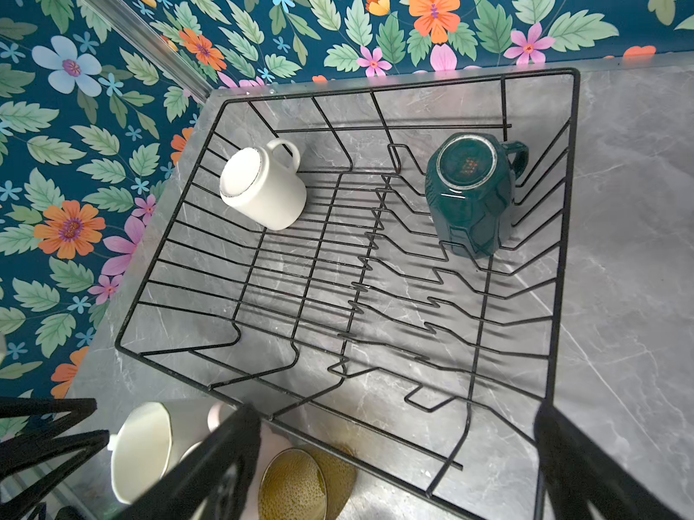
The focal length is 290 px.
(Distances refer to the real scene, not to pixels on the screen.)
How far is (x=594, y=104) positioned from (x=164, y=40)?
0.788 meters

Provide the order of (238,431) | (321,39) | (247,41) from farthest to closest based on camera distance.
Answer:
(247,41)
(321,39)
(238,431)

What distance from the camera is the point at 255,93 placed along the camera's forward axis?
652 mm

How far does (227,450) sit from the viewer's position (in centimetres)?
9.4

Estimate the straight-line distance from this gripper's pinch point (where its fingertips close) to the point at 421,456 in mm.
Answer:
254

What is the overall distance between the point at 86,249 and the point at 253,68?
0.473 m

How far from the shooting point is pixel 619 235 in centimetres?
26.1

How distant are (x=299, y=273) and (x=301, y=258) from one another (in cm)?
2.1

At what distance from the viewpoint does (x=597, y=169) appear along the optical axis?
0.287 meters

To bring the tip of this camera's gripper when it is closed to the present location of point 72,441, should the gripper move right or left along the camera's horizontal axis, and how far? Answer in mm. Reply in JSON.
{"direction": "left", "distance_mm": 245}

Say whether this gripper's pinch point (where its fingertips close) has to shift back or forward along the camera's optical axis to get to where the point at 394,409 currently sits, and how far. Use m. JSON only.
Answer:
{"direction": "forward", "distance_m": 0.227}

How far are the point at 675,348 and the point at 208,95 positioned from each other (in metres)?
0.918

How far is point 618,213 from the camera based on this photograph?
266mm

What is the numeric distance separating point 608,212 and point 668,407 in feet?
0.572

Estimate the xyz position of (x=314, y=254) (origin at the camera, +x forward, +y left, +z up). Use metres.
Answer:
(0.434, 0.043, 0.008)

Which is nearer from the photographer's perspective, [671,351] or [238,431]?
[238,431]

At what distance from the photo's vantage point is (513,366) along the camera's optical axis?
0.908 ft

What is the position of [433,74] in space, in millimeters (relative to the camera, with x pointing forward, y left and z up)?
(438, -138, 272)

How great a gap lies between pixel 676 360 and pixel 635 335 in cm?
3.2

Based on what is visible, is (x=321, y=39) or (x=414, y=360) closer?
(x=414, y=360)

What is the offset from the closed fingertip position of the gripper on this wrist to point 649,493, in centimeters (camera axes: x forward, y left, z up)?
(-4.2, -4.8, 0.3)

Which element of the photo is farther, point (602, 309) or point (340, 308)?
point (340, 308)

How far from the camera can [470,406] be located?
282mm

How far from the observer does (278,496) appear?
280 mm

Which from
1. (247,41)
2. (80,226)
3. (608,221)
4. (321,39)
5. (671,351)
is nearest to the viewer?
(671,351)

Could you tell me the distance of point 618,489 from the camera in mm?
54

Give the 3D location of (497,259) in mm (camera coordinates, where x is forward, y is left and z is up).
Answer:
(311, -172, 0)
